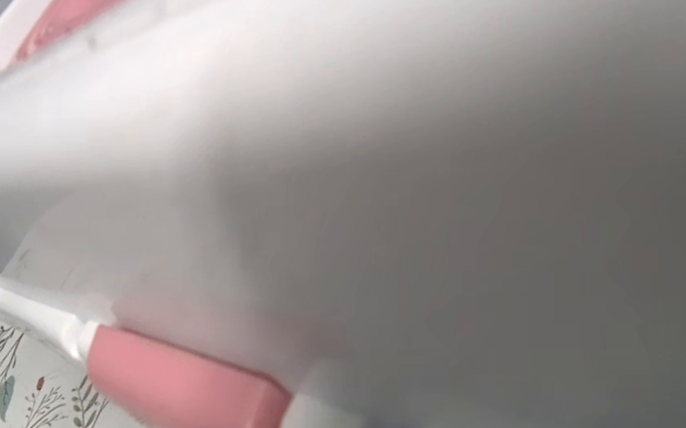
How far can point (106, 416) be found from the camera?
213 mm

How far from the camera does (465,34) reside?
0.139 feet

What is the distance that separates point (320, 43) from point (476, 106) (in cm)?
1.3

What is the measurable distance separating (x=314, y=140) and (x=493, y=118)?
0.01 metres

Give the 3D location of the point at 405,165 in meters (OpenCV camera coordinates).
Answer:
(0.004, -0.003, 0.045)

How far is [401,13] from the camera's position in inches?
1.74

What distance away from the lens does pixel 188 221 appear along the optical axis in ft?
0.19

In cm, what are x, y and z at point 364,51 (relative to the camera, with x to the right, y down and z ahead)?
(0.1, -1.1, 4.5)

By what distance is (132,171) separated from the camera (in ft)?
0.19

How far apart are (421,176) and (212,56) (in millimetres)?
21

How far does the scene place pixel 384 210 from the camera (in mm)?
47

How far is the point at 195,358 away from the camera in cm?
7.9

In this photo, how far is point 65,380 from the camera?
0.24 meters

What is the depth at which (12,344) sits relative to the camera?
292 millimetres

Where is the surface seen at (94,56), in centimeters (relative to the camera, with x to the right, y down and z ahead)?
(-2.9, -1.7, 6.3)

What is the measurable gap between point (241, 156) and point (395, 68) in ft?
0.05
